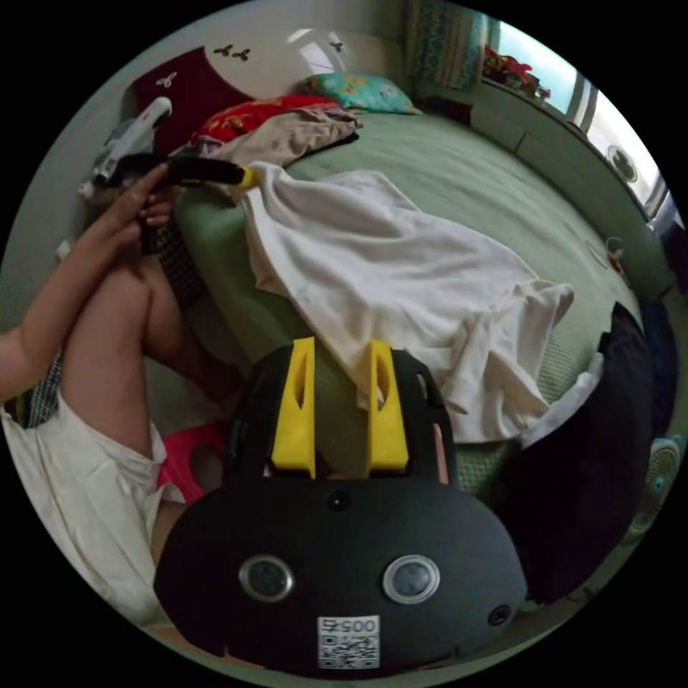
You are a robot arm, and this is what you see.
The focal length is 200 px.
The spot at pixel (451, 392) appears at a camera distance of 12.6 centimeters.
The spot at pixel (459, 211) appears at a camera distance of 26.7 centimeters.
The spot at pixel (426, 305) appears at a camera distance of 20.5 centimeters.
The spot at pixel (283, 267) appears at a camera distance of 20.4 centimeters.
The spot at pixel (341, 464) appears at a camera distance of 17.2 centimeters.
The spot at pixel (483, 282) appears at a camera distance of 21.6 centimeters.
